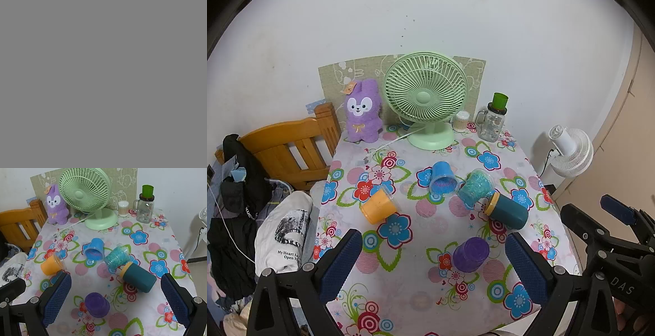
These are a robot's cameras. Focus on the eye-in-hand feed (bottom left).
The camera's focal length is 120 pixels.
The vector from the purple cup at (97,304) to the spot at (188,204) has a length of 77.0 centimeters.
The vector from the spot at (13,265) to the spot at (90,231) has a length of 55.4 centimeters.
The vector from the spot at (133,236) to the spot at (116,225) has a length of 11.5 centimeters.
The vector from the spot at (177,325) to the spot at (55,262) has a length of 46.4 centimeters.
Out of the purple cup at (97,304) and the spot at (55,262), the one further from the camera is the spot at (55,262).
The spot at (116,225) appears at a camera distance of 59.9 centimeters.
